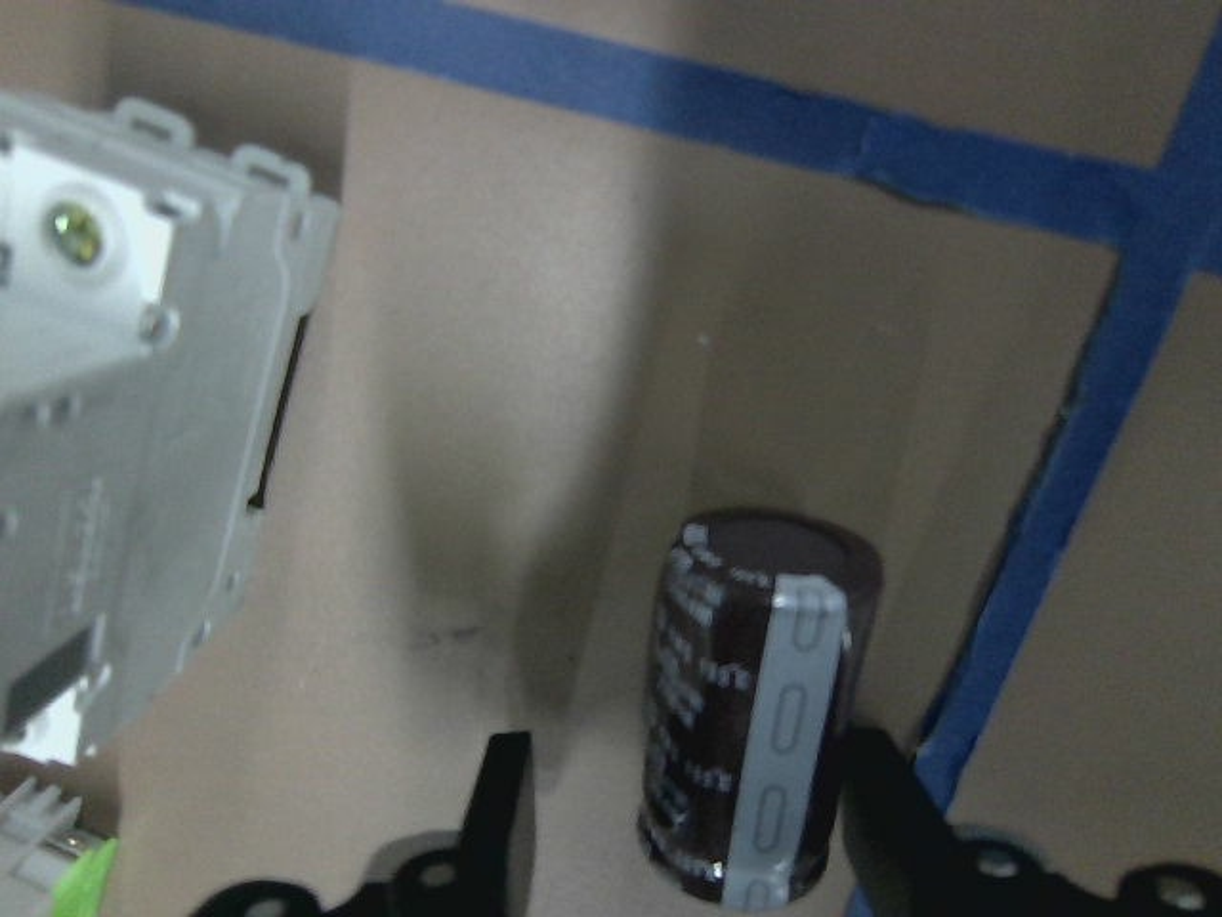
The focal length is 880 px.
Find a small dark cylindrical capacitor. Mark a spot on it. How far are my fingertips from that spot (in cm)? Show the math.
Where the fingertips would meet: at (684, 778), depth: about 16.0 cm
Small dark cylindrical capacitor: at (766, 593), depth: about 11.3 cm
Forward = object depth - fingertip depth = 11.3 - 16.0 = -4.7 cm
Right of the fingertips: about 0.7 cm
Down from the fingertips: about -4.1 cm
Distance = sqrt(forward^2 + right^2 + down^2) = sqrt((-4.7)^2 + 0.7^2 + (-4.1)^2) = 6.3 cm
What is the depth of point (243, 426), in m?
0.126
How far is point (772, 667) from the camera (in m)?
0.115
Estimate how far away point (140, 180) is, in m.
0.092
